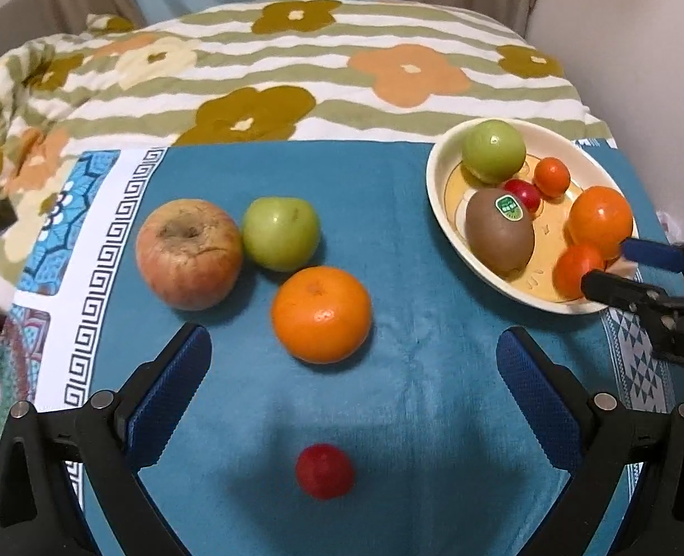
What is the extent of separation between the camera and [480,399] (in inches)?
7.85

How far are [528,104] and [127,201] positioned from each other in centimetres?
78.3

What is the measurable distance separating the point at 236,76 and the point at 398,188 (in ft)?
2.092

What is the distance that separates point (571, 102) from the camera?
599 mm

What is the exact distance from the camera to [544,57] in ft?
2.382

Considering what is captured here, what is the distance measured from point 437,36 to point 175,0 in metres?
1.146

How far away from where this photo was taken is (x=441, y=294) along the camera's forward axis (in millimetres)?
233

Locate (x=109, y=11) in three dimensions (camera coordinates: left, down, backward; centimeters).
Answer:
(107.0, -111.9, -90.5)

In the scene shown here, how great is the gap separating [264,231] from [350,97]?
0.539 meters

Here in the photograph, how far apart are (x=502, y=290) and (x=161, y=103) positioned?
0.799 meters

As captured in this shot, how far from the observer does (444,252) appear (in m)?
0.249

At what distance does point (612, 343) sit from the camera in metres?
0.208

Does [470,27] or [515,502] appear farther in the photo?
[470,27]

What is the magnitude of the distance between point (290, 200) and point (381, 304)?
0.091m

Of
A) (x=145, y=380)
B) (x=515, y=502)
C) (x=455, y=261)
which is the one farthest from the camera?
(x=455, y=261)

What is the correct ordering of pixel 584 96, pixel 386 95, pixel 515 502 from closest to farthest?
1. pixel 515 502
2. pixel 386 95
3. pixel 584 96

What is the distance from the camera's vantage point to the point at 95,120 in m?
0.634

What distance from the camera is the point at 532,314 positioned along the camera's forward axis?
0.224 m

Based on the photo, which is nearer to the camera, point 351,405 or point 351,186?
point 351,405

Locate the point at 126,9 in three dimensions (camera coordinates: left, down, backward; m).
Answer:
(0.975, -1.113, -0.927)

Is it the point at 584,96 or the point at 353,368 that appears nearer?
the point at 353,368

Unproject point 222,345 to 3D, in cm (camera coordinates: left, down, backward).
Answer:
(8.0, 4.6, -21.8)

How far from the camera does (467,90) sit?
0.654 meters
